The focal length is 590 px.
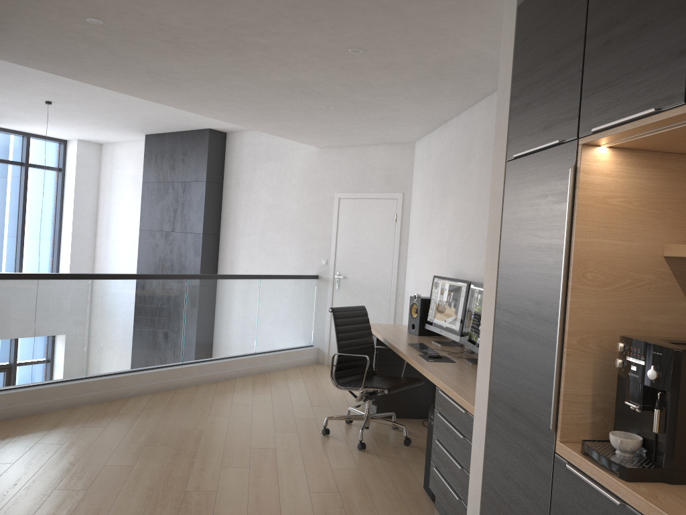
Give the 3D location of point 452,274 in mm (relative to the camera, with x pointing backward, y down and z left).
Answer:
(-5111, 147, -942)

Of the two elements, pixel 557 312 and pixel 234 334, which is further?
pixel 234 334

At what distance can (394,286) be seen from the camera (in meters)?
6.77

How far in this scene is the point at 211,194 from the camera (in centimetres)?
841

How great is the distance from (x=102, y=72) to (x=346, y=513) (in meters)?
3.68

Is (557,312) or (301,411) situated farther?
(301,411)

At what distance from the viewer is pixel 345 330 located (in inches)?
184

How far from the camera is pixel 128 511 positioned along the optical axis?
3130 mm

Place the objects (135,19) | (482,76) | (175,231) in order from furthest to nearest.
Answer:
(175,231), (482,76), (135,19)

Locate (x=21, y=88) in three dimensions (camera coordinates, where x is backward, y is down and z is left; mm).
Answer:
(-6692, -1898, 3626)

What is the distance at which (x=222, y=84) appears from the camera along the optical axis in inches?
187

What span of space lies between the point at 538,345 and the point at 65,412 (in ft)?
13.1

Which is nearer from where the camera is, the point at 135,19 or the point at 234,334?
the point at 135,19

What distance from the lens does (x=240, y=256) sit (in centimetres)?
831

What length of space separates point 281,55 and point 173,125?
483 centimetres

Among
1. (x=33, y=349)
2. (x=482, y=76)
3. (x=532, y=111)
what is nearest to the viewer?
(x=532, y=111)

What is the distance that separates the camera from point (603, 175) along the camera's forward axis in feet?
6.70

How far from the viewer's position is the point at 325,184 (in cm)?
743

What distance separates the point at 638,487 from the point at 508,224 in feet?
3.96

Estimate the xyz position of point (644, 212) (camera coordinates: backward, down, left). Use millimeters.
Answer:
(-2068, -155, -1048)

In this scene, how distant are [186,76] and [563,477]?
3.87m

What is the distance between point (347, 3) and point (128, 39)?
1609 mm

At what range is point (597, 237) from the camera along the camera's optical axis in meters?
2.05
